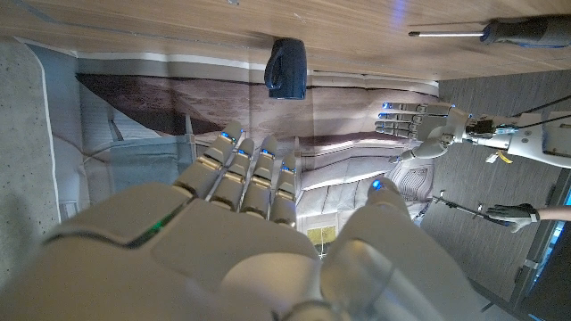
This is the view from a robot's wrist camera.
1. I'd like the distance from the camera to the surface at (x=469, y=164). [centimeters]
175.7 centimeters
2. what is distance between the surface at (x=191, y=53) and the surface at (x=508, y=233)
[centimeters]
242.8 centimeters
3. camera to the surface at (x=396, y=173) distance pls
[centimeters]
103.3 centimeters
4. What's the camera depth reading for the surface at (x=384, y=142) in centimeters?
89.1 centimeters
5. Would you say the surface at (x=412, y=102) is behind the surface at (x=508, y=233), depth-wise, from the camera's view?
no
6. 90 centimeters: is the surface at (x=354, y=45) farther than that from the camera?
no
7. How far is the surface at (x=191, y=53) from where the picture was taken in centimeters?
52.5 centimeters
